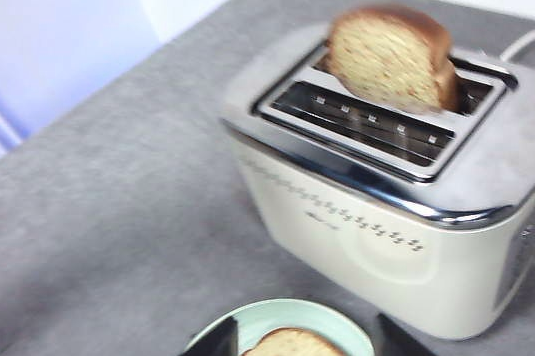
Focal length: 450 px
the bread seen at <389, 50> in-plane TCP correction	Right: 2.5 inches / up: 2.7 inches
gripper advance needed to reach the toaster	5.8 inches
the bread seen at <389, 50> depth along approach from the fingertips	9.8 inches
